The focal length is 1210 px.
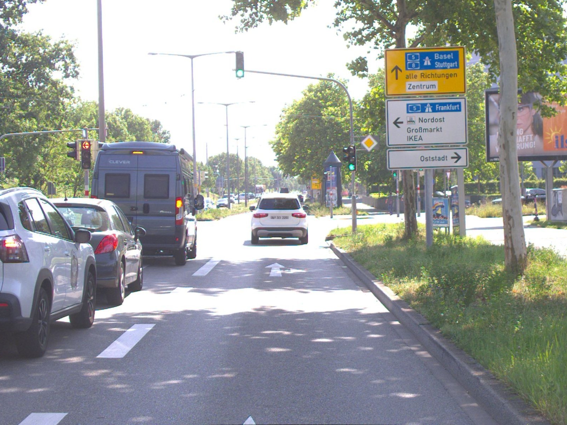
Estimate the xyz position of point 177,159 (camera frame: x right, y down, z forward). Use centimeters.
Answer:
(-230, -113, 2622)

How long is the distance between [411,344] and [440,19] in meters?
20.5

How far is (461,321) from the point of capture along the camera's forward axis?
12.6m

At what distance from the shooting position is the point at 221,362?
11.2m

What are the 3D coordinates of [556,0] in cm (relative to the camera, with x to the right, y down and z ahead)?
(652, -505, 2894)

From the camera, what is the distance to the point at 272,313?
15.9 metres

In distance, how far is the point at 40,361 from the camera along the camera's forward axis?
11.1 meters

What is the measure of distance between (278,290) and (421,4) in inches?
642

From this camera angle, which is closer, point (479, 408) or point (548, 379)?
point (548, 379)

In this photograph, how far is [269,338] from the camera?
13056 millimetres

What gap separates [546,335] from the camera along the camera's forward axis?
10407 mm

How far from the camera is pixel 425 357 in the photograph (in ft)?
37.8

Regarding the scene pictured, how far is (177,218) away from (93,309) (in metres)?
12.5

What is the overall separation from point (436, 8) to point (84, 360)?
26.0 m

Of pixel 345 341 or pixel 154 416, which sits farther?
pixel 345 341

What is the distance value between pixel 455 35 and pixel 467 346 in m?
24.1

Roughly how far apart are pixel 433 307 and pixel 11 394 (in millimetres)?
6849

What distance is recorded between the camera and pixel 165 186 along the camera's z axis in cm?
2623

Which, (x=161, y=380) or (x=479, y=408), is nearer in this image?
(x=479, y=408)

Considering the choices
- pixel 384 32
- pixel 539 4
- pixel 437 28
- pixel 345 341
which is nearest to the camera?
pixel 345 341

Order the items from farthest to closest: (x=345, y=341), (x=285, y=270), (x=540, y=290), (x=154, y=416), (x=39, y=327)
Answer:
1. (x=285, y=270)
2. (x=540, y=290)
3. (x=345, y=341)
4. (x=39, y=327)
5. (x=154, y=416)

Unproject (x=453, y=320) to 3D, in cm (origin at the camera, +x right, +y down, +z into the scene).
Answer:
(179, 113, 1274)

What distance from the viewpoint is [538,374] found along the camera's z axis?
8.17m
